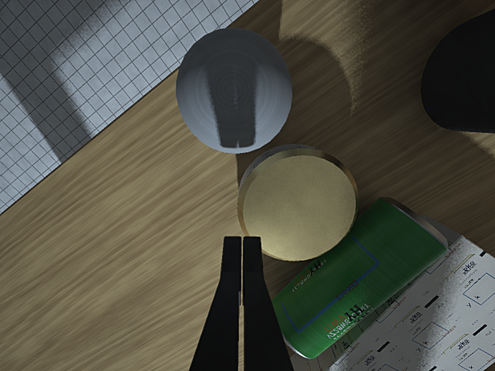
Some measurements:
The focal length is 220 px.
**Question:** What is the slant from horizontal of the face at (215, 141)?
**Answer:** 54 deg.

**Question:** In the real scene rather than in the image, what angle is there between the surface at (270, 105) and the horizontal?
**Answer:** 37 deg.

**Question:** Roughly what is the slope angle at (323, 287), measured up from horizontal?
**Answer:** 55 deg.

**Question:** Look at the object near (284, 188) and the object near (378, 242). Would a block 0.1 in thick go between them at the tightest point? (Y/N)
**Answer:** Y.

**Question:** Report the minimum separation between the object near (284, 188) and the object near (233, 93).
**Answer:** 0.4 in.

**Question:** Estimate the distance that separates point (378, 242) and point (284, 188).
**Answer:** 2.9 in.

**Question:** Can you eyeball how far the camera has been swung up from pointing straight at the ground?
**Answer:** 17 deg.

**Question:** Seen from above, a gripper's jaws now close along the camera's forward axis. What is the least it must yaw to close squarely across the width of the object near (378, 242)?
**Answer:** 50 deg.

